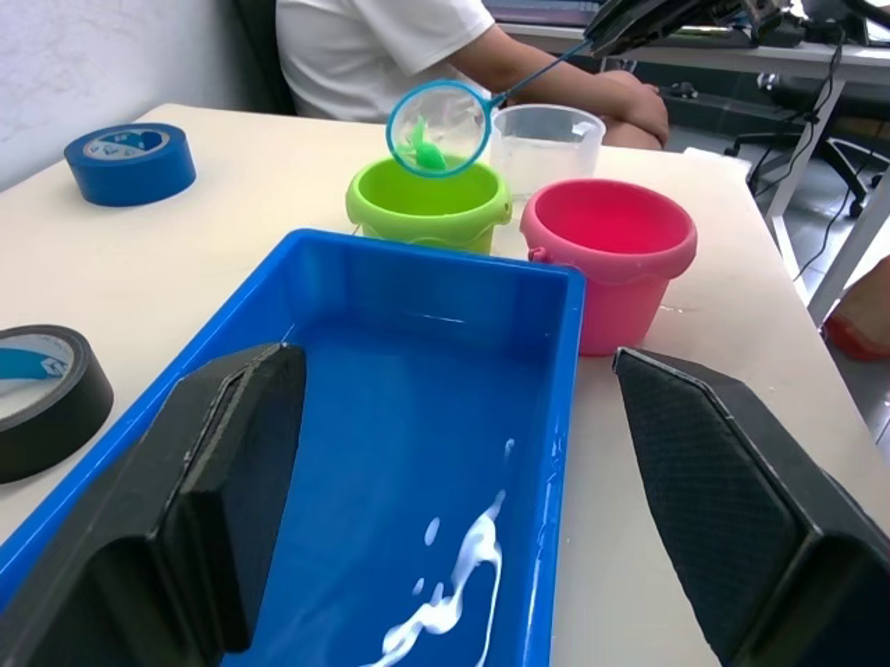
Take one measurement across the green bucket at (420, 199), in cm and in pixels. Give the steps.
True size ~ 10.8 cm
Opposite edges: (349, 189), (511, 212)
Size in the image = sqrt((511 - 349)**2 + (212 - 189)**2) = 164 px
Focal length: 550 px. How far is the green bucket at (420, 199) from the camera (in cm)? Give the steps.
Distance from the camera = focal length * true size / size in the image = 550 * 10.8 / 164 = 36.2 cm
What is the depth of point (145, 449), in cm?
6.1
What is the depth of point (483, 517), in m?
0.251
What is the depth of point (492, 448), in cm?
28.5
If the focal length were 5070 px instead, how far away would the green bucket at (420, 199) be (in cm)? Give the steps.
Distance from the camera = focal length * true size / size in the image = 5070 * 10.8 / 164 = 333.9 cm
